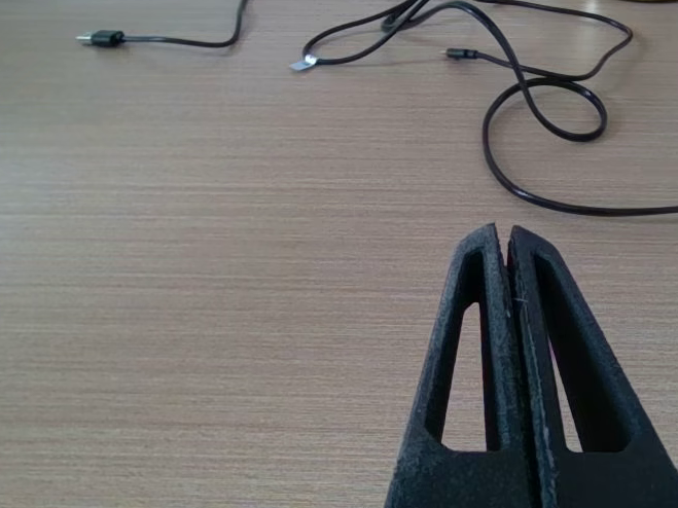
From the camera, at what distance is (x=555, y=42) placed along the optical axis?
436 millimetres

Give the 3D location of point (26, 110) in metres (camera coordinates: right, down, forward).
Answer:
(-0.181, -0.084, 0.429)

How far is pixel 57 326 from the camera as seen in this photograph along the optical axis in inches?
11.72

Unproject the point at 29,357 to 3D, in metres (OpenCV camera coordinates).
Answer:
(-0.121, 0.042, 0.287)

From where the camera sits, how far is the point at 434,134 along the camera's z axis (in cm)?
37.1

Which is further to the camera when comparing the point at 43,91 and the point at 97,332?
the point at 43,91

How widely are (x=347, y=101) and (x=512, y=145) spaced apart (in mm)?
106

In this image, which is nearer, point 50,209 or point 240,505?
point 240,505

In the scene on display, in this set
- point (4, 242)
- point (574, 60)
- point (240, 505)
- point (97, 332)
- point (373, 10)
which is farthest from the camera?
point (373, 10)

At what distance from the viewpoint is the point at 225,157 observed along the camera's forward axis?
1.227 ft

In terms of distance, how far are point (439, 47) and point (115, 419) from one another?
1.011 ft

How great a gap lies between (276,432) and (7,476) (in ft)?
0.300

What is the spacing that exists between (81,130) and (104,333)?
6.42 inches

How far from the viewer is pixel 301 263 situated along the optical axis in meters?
0.308

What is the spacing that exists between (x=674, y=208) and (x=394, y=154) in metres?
0.147

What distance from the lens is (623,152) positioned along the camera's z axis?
13.51 inches

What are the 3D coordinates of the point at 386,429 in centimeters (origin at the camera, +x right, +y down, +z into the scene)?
(1.7, 6.4, 24.0)

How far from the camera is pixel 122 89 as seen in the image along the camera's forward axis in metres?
0.437

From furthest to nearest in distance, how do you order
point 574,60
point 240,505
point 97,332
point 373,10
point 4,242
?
point 373,10 > point 574,60 > point 4,242 > point 97,332 > point 240,505

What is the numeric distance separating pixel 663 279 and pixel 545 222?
61mm

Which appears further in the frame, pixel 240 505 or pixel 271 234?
pixel 271 234

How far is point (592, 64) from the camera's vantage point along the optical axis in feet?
1.351

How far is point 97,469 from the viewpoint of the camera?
24.5cm
